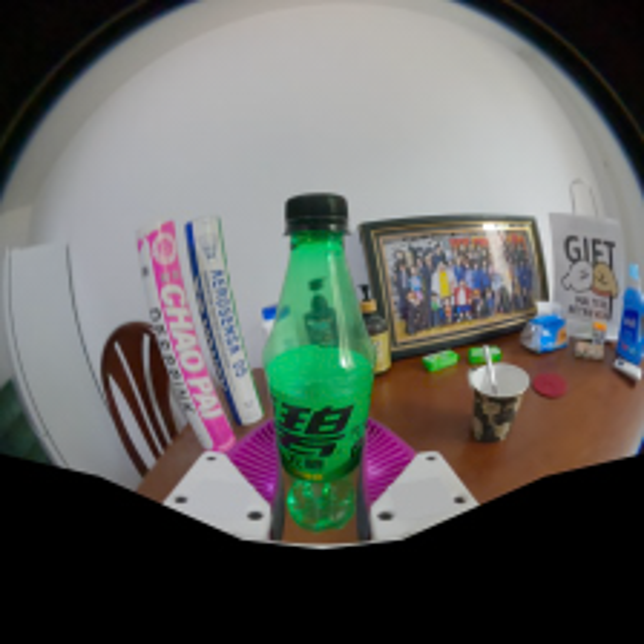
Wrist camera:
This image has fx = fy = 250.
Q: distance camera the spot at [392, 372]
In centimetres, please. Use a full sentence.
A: Along the camera's viewing axis, the spot at [392, 372] is 57.2 cm out.
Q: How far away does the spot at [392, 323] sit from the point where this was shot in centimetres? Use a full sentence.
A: The spot at [392, 323] has a depth from the camera of 61.7 cm.
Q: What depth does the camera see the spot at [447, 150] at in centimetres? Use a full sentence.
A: From the viewpoint of this photo, the spot at [447, 150] is 56.5 cm away.
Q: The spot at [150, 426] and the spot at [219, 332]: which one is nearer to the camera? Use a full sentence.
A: Depth-wise, of the spot at [150, 426] and the spot at [219, 332], the nearer is the spot at [219, 332].
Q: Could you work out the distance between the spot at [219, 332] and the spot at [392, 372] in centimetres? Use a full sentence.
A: The segment joining the spot at [219, 332] and the spot at [392, 372] has a length of 39.3 cm.
